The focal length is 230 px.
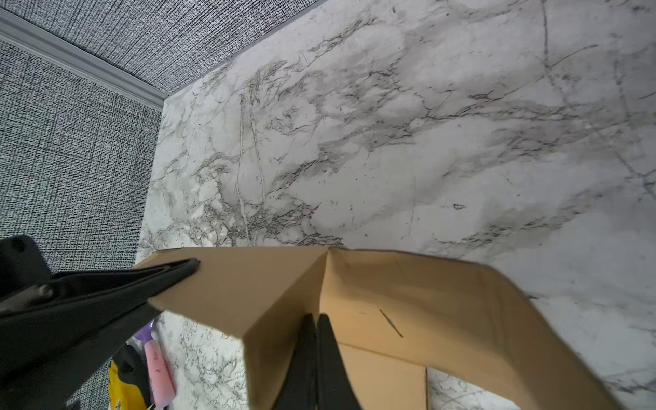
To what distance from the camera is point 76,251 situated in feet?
1.681

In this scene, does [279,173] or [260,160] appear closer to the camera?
[279,173]

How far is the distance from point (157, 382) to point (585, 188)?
559 millimetres

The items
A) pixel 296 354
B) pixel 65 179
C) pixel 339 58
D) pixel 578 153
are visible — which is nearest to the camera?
pixel 296 354

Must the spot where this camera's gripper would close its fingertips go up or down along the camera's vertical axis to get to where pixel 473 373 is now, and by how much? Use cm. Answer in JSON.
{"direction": "down", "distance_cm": 7.2}

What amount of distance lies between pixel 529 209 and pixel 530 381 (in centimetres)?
10.7

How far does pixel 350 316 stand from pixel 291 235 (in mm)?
115

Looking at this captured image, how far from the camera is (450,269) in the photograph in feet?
0.625

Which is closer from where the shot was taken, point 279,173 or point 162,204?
point 279,173

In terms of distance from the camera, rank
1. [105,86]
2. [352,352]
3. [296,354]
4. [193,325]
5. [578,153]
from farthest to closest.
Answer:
[105,86] > [193,325] > [352,352] > [578,153] > [296,354]

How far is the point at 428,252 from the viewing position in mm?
202

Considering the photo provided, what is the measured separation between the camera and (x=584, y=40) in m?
0.168

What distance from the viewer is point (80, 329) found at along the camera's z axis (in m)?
0.093

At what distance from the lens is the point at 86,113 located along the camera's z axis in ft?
1.770

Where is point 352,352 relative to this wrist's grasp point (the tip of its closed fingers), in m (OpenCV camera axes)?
(0.034, 0.089, 0.126)

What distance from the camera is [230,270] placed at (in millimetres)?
122

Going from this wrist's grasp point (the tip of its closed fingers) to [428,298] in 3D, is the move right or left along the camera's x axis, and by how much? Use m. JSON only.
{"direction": "right", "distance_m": 0.092}

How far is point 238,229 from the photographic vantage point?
35.0cm

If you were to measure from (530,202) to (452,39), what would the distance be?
6.20 inches

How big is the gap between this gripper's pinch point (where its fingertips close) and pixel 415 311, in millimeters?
132

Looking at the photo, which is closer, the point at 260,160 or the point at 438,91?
the point at 438,91

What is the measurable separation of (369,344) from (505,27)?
290 mm

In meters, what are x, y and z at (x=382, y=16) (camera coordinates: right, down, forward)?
(0.076, -0.198, 0.270)

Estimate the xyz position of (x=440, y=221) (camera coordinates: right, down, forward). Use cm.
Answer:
(10.7, 2.1, 20.1)

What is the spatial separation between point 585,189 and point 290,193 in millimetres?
264

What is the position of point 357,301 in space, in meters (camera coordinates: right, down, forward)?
(0.037, 0.093, 0.216)

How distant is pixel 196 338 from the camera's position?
36.2cm
